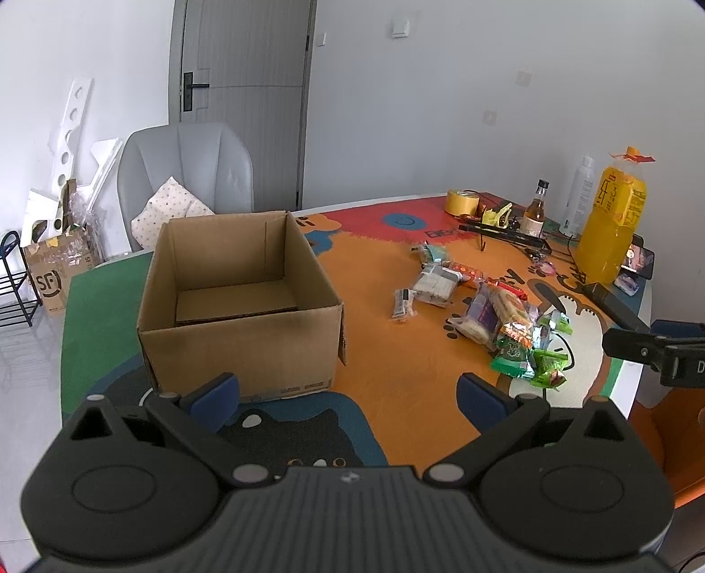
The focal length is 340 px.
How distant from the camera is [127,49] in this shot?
1.12 m

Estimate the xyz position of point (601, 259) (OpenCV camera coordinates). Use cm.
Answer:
(51.7, -6.0, 55.3)

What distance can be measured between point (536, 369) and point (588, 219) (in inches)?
18.21

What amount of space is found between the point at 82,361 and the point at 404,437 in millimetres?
351

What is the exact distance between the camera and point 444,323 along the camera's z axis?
16.13 inches

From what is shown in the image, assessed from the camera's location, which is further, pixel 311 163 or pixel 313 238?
pixel 311 163

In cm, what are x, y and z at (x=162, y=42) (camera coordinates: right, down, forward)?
(-101.6, -132.6, 121.7)

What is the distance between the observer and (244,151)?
103.0cm

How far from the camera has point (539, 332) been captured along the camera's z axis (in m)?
0.37

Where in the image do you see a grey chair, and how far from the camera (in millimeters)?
(186,174), 1005 millimeters

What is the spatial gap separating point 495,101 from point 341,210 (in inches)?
30.00

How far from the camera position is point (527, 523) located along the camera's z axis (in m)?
0.04

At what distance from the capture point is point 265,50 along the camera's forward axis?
159.3 centimetres

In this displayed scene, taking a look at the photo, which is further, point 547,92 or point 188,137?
point 188,137

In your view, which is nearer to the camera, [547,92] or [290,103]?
[547,92]

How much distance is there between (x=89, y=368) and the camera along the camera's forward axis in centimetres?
27.3

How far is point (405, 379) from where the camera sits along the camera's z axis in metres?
0.33

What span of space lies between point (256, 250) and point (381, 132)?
1.31 metres
